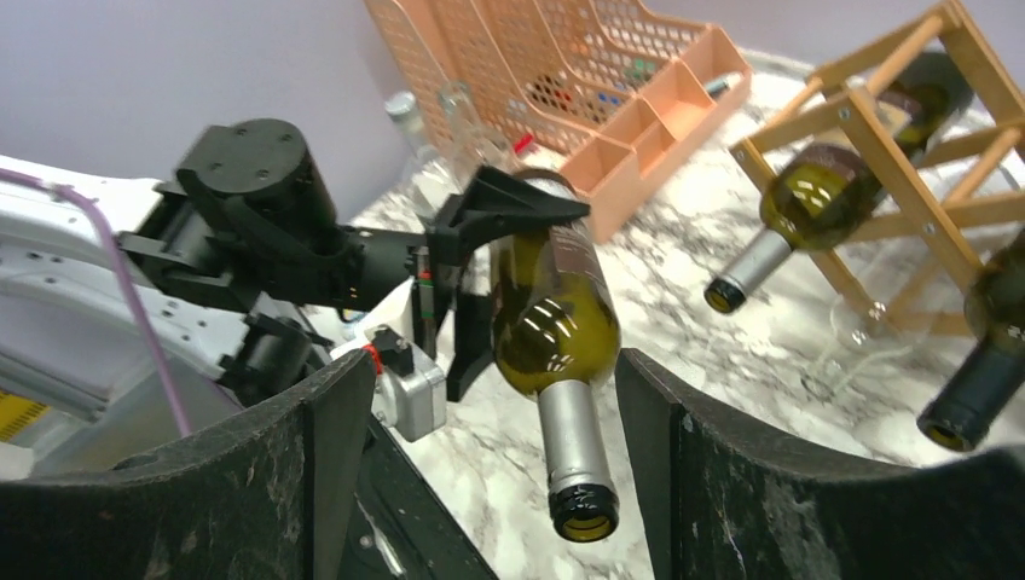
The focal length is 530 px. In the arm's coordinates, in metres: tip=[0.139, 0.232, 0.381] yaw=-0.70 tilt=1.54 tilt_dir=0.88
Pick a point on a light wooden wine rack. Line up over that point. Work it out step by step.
Light wooden wine rack: at (933, 218)
Where the gripper would land: (564, 469)
Error right in the image: about 0.251 m
Error up in the image: about 0.185 m
Image right, in the arm's axes = (cos(yaw), sin(yaw)) = (cos(-0.70), sin(-0.70)) = (0.765, -0.644)
Image up, in the arm's axes = (-sin(yaw), cos(yaw)) = (0.644, 0.765)
Move = error right * image right + error up * image up = 0.251 * (0.765, -0.644) + 0.185 * (0.644, 0.765) = (0.311, -0.020) m
Target = tip + move = (0.139, 0.232) + (0.311, -0.020) = (0.450, 0.212) m
Length of the move = sqrt(0.311^2 + (-0.020)^2) = 0.312 m
Lined up already (within 0.02 m)? 0.312 >= 0.02, so no
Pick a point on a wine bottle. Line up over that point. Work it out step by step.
Wine bottle: at (552, 323)
Where the gripper would land: (564, 469)
Error right in the image: about -0.002 m
Error up in the image: about 0.079 m
Image right, in the arm's axes = (cos(yaw), sin(yaw)) = (cos(-0.70), sin(-0.70)) = (0.765, -0.644)
Image up, in the arm's axes = (-sin(yaw), cos(yaw)) = (0.644, 0.765)
Move = error right * image right + error up * image up = -0.002 * (0.765, -0.644) + 0.079 * (0.644, 0.765) = (0.049, 0.062) m
Target = tip + move = (0.139, 0.232) + (0.049, 0.062) = (0.188, 0.294) m
Length of the move = sqrt(0.049^2 + 0.062^2) = 0.079 m
Lined up already (within 0.02 m)? 0.079 >= 0.02, so no
